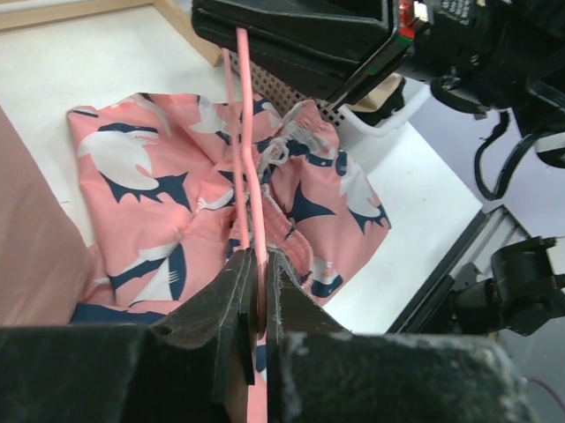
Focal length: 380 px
The distance from the camera to pixel x=381, y=60 is 18.1 cm.
Between pixel x=78, y=40 and pixel x=461, y=85, the distance is 43.3 cm.
From the viewpoint of this photo, pixel x=461, y=85 is 22.5 cm away.
